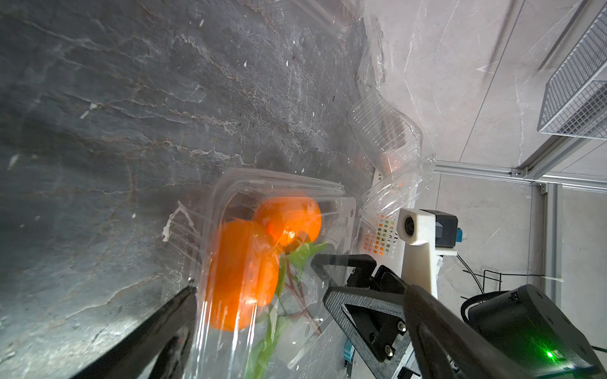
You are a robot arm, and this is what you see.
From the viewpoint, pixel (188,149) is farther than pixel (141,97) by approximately 2.6 cm.
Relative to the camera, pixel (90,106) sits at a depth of 9.7 cm.
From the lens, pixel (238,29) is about 15.9 cm away.
